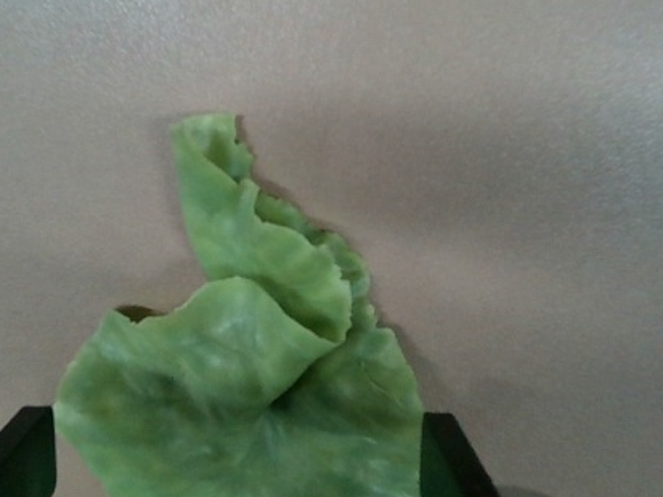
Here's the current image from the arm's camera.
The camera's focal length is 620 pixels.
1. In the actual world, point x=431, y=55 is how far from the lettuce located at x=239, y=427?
11.3 centimetres
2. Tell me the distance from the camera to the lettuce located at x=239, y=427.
17.7 centimetres
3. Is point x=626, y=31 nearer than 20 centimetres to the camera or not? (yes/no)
yes
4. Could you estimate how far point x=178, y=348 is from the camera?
16.5 centimetres
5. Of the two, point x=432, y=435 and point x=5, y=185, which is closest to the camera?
point x=432, y=435
